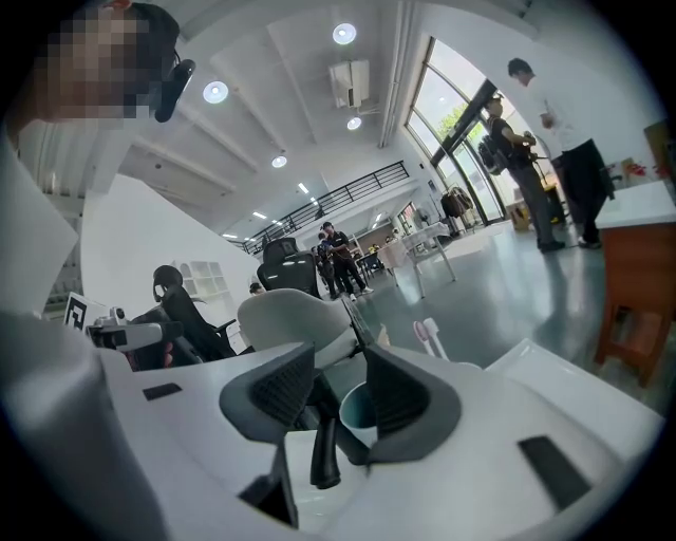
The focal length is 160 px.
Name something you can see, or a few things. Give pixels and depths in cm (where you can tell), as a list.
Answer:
- faucet (325, 454)
- light cup (354, 407): 16.4 cm
- toothbrush heads (426, 333): 19.9 cm

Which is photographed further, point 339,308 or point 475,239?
point 475,239

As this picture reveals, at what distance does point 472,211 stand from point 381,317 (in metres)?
4.455

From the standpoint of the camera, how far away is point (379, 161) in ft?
18.985

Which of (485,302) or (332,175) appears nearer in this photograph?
(485,302)

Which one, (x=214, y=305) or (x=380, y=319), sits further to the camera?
(x=214, y=305)

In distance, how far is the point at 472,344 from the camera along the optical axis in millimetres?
752

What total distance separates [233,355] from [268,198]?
7.174m

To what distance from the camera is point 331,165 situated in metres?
5.949

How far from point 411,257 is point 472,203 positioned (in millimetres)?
3874

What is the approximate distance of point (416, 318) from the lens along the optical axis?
1.423m

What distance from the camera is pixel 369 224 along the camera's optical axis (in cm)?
778.1

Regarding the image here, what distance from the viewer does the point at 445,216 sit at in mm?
4549

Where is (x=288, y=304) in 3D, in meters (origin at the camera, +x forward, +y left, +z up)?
(0.480, 0.161, -0.116)

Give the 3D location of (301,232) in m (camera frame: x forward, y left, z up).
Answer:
(6.104, 1.528, 1.380)

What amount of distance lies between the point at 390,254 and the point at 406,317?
919 mm

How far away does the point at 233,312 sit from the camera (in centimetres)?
257.9

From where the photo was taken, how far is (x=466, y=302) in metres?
1.188
